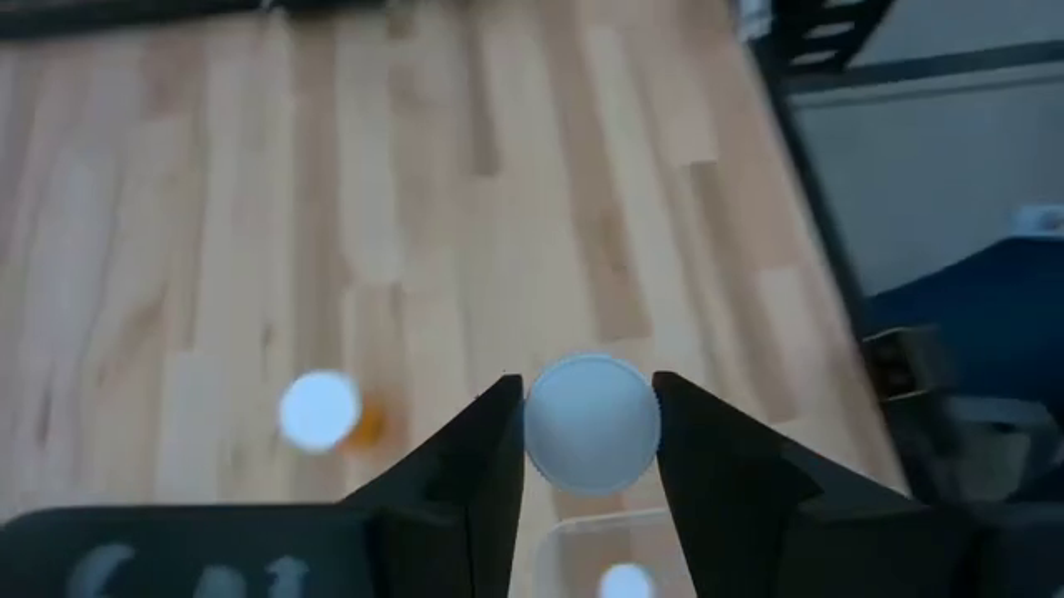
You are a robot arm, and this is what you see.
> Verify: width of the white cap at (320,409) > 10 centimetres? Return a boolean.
false
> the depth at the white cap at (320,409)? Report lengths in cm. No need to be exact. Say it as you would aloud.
thirty-one centimetres
